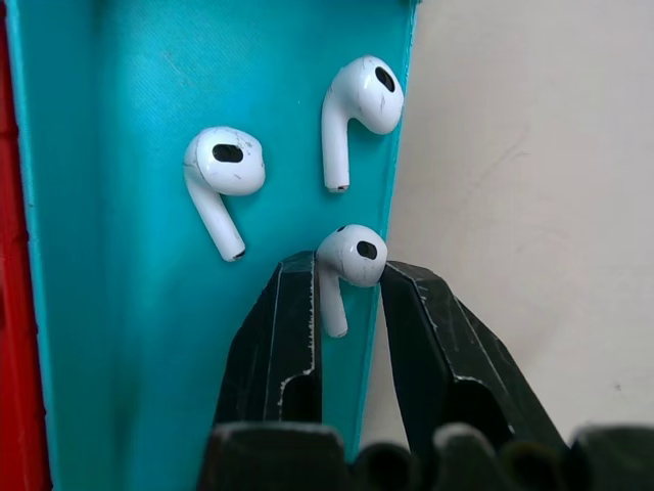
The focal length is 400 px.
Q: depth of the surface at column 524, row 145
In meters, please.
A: 0.113 m
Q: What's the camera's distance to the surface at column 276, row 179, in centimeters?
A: 10.0 cm
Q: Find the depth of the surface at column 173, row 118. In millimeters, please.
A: 87 mm
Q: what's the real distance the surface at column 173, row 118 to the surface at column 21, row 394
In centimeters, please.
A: 5.9 cm
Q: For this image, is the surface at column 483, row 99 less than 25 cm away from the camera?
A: yep
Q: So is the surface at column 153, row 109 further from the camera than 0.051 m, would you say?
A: yep
